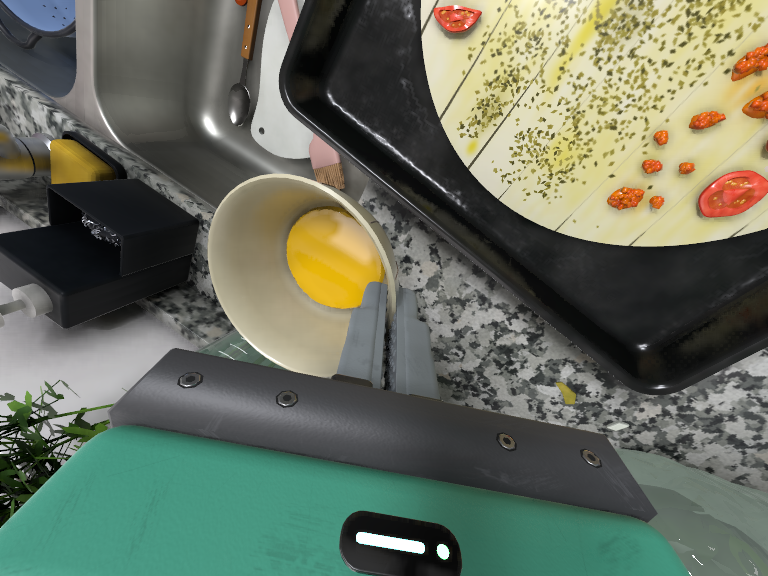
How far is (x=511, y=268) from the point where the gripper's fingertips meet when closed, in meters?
0.114

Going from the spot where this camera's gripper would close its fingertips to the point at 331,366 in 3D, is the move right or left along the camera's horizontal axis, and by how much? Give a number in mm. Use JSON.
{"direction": "left", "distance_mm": 31}

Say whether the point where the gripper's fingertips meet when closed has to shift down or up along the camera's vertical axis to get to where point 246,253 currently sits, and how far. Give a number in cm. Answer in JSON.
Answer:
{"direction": "up", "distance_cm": 2.7}

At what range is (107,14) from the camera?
0.320m

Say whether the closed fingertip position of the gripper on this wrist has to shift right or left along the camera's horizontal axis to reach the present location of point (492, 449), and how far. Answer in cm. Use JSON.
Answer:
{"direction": "right", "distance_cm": 2.2}

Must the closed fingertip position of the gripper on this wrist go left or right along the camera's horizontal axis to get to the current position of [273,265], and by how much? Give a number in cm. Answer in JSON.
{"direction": "left", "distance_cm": 7.1}

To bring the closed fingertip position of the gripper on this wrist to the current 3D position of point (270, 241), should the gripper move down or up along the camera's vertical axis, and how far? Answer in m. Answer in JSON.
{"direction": "up", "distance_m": 0.035}

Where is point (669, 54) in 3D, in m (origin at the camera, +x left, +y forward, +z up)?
(-0.159, 0.174, 0.130)

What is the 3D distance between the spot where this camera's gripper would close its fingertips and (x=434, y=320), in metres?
0.136

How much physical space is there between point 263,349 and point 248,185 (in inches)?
3.53

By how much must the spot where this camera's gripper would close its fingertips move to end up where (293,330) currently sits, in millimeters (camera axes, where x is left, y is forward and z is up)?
(58, 28, -19)

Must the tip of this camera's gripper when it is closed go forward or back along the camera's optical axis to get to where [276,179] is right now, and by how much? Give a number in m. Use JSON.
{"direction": "back", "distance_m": 0.031}

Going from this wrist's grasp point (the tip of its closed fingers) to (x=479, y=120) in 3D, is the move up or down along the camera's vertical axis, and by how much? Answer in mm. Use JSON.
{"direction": "up", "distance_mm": 122}

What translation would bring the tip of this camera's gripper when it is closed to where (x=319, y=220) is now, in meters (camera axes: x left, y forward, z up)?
(0.040, 0.017, 0.046)

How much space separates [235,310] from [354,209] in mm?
99

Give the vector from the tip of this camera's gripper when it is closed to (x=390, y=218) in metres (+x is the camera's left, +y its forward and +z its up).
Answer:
(-0.003, 0.104, 0.066)

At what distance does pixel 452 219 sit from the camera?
23.2 centimetres

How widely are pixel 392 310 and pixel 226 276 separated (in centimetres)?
10.0

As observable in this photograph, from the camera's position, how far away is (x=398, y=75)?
0.224m

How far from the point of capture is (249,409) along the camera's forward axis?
6.4 centimetres
